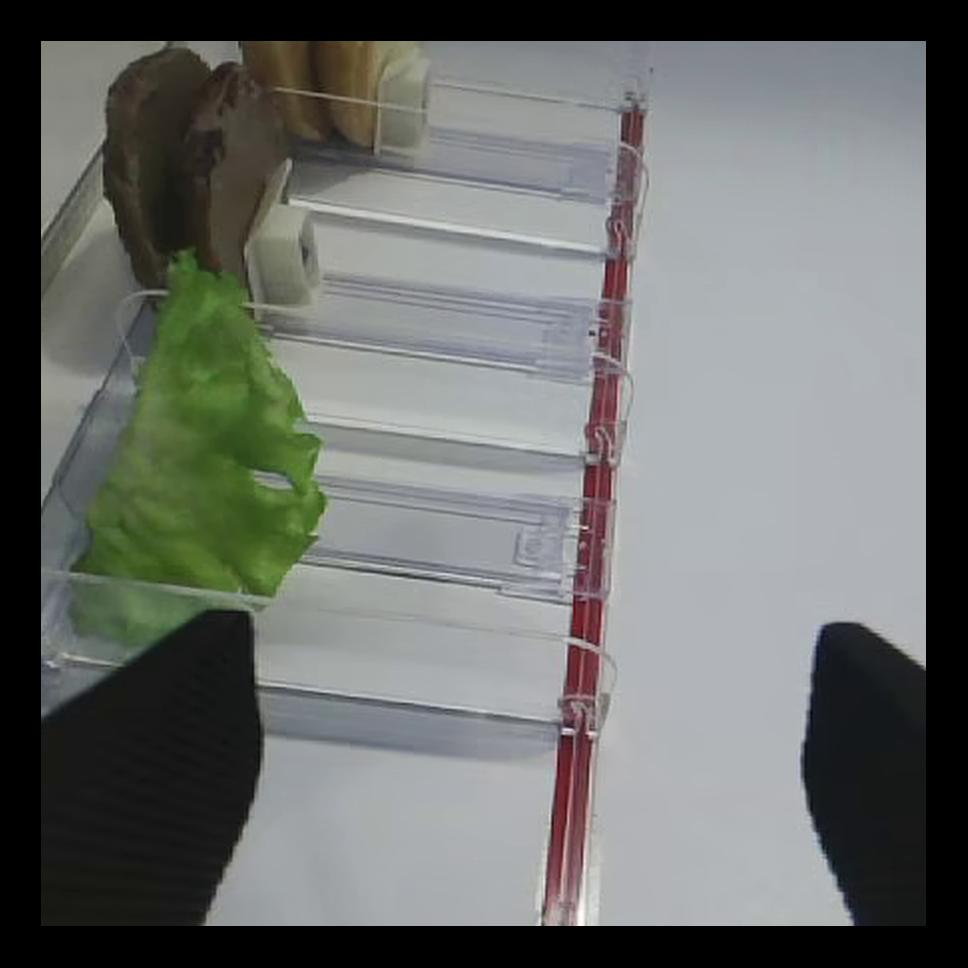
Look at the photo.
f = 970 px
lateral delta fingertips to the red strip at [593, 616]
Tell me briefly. 0.017 metres to the right, approximately.
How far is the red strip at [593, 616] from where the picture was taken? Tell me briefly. It's roughly 0.323 metres from the lens.
